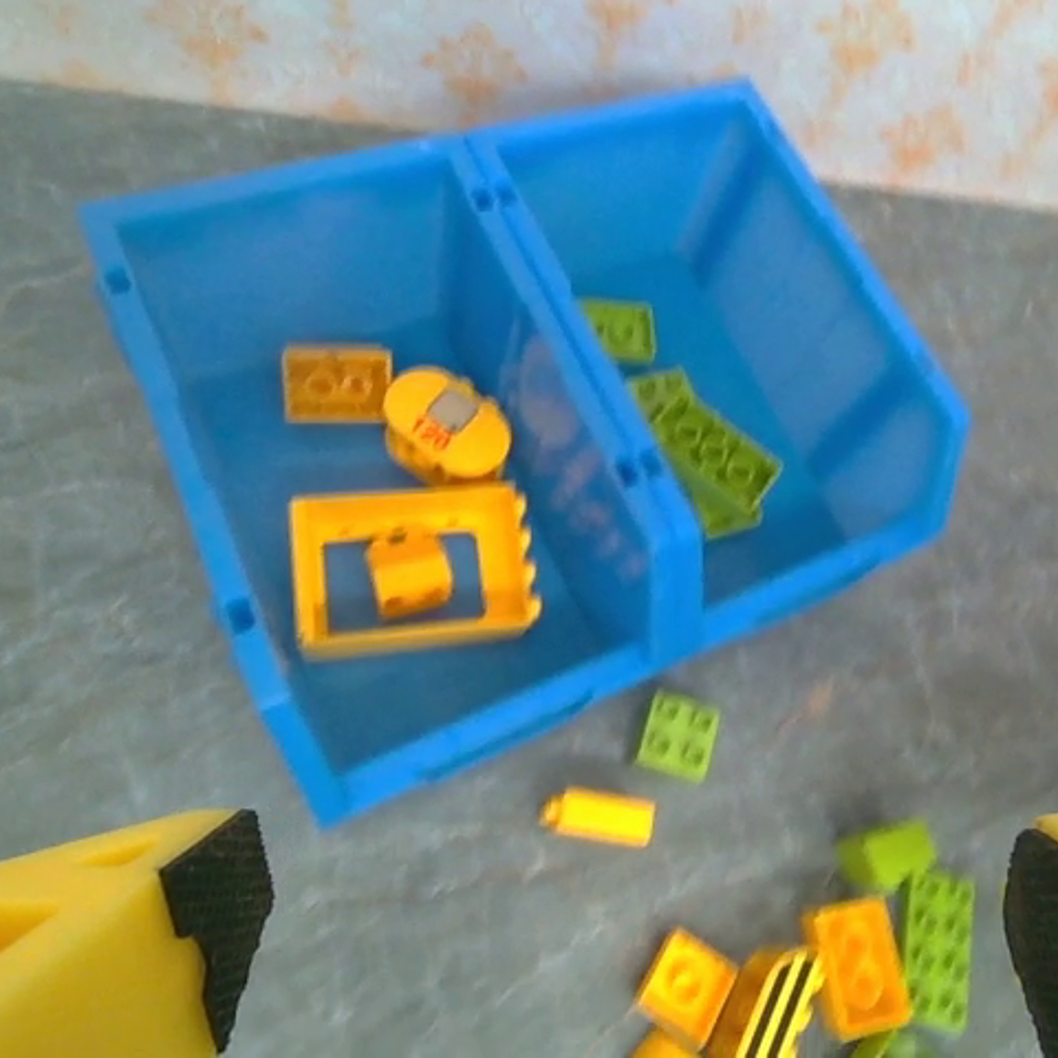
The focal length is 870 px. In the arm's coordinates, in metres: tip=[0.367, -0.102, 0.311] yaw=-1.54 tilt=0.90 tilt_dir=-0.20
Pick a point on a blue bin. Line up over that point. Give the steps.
Blue bin: at (814, 331)
Spot straight below the gripper: (447, 896)
Gap right in the picture ≈ 0.155 m
Gap up in the picture ≈ 0.260 m
Picture right, in the arm's axes = (cos(yaw), sin(yaw)) = (cos(-1.54), sin(-1.54)) = (0.031, -1.000)
Picture up, in the arm's axes = (-sin(yaw), cos(yaw)) = (1.000, 0.031)
Move = gap right × picture right + gap up × picture up = 0.155 × (0.031, -1.000) + 0.260 × (1.000, 0.031) = (0.265, -0.147) m
New position = tip + move = (0.367, -0.102) + (0.265, -0.147) = (0.632, -0.249) m
Distance to move = √(0.265² + (-0.147)²) = 0.303 m
Already lined up (within 0.02 m)? 0.303 ≥ 0.02, so no
